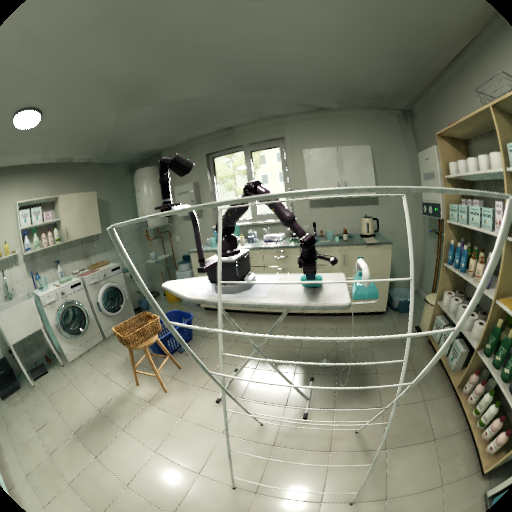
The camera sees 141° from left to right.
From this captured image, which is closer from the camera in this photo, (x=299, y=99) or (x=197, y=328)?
(x=197, y=328)

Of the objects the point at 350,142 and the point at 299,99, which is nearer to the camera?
the point at 299,99

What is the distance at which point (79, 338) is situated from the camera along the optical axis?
1664 mm

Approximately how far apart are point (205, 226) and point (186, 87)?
6.400 ft

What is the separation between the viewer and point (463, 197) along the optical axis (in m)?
0.988

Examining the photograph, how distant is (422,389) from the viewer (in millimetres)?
923

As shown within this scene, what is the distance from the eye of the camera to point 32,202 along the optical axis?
4.591 feet

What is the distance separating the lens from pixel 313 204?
7.929ft

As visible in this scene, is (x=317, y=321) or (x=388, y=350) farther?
(x=317, y=321)

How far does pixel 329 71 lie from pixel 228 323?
9.246 feet

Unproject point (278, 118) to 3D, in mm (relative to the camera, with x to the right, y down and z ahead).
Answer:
(288, -1757, 2240)

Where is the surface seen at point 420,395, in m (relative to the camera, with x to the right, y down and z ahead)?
(1.148, 0.974, 0.884)

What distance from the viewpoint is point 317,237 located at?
2.244 meters

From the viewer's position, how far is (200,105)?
170.9 centimetres

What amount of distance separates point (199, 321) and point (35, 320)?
201.7cm

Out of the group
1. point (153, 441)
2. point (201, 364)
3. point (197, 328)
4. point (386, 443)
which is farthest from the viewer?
point (153, 441)

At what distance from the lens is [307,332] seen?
6.509 ft

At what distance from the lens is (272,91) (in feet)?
5.245

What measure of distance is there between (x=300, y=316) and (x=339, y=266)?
2.498 feet

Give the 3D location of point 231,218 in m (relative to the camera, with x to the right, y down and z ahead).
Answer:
(-0.112, -0.171, 0.933)

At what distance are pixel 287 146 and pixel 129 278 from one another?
2.895 metres

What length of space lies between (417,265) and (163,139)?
12.682 ft

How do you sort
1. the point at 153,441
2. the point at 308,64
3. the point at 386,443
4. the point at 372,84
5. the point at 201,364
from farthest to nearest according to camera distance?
the point at 372,84 > the point at 308,64 > the point at 153,441 > the point at 386,443 > the point at 201,364
